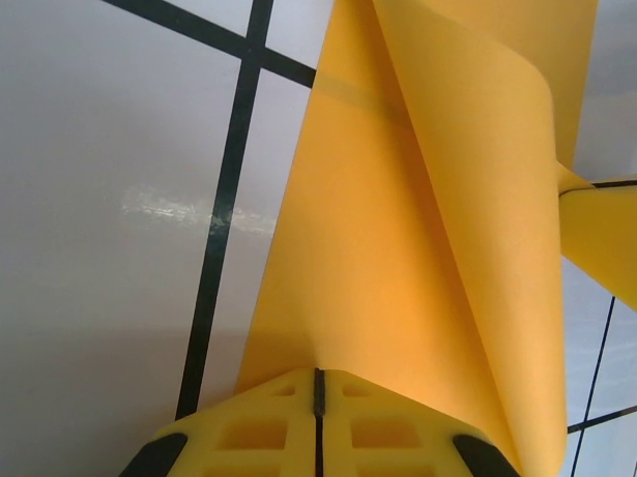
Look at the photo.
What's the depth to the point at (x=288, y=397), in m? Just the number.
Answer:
0.076
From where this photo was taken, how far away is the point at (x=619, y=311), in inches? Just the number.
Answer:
7.9
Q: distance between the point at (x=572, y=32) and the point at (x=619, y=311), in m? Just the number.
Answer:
0.137
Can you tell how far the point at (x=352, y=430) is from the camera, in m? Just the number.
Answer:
0.070
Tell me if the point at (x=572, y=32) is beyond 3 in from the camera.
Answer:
yes
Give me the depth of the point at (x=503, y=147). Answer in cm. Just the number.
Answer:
7.9
